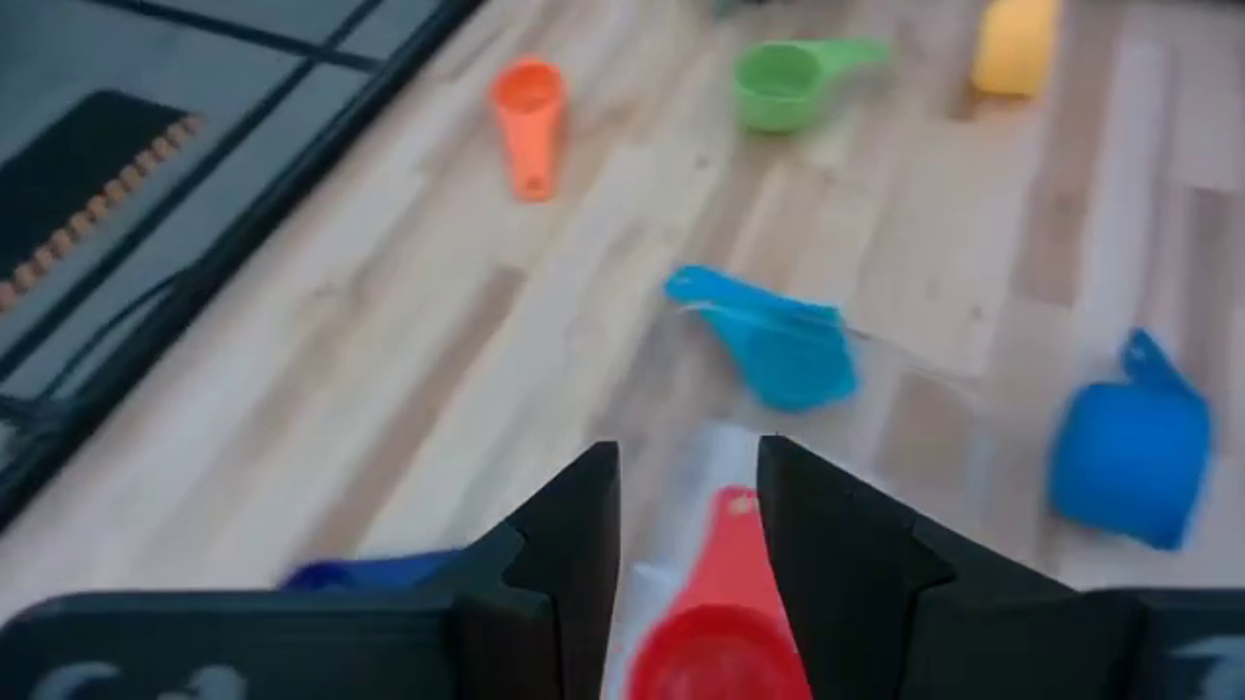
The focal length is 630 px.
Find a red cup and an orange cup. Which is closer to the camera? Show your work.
Red cup: pixel (720, 654), depth ≈ 31.6 cm
Orange cup: pixel (530, 90), depth ≈ 54.4 cm
Comparison: 31.6 < 54.4
Answer: red cup
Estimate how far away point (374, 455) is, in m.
0.413
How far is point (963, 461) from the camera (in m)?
0.371
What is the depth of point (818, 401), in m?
0.368
